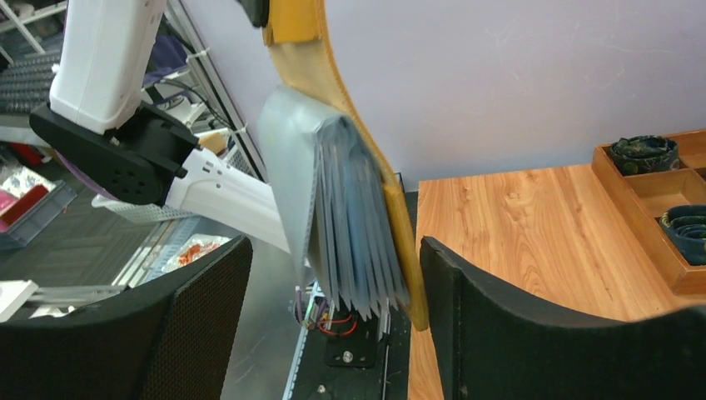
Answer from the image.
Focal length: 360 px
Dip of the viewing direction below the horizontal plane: 38 deg
